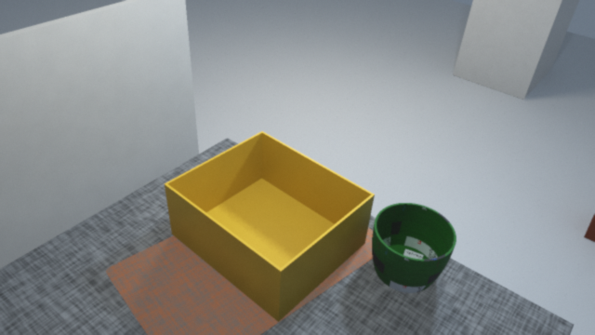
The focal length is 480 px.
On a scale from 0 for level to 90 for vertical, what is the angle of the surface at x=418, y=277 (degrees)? 83
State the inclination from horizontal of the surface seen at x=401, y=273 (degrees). 84
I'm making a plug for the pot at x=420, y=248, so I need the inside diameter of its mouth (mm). 157
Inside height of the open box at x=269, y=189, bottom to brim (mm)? 144
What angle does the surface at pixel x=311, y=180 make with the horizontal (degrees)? 90
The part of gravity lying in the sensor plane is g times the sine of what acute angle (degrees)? 52
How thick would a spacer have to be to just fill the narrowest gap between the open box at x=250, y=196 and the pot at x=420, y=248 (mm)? 23
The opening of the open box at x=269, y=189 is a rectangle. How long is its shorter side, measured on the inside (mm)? 280
